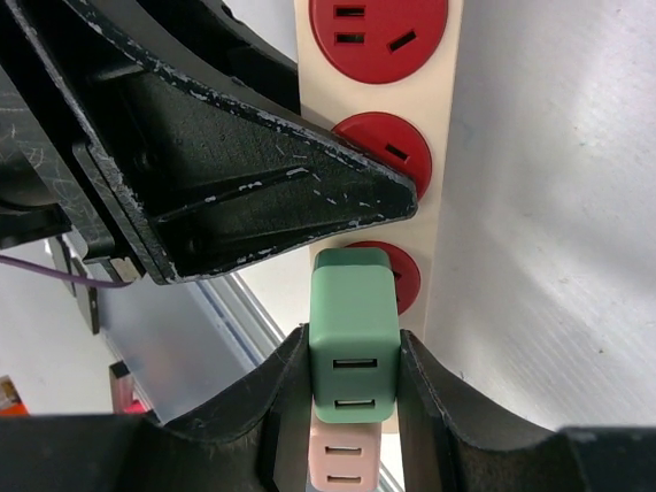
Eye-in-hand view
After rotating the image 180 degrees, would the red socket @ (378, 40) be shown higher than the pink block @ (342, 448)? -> No.
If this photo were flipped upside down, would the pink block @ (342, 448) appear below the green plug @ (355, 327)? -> No.
